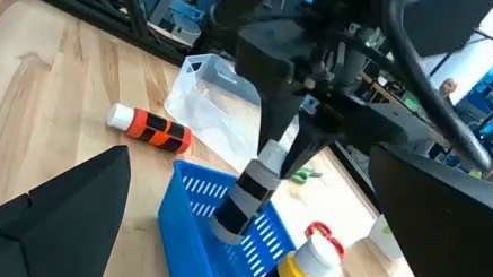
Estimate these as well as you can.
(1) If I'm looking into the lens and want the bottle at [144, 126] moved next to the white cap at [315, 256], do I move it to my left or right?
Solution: Left
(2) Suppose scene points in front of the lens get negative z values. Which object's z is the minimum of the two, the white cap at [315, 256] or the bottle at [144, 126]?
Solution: The bottle
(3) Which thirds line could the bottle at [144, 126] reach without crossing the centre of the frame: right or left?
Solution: Left
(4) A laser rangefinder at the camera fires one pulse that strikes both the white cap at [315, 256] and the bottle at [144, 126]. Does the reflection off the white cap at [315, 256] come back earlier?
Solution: Yes
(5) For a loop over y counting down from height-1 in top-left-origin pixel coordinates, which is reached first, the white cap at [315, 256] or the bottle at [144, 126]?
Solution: The white cap
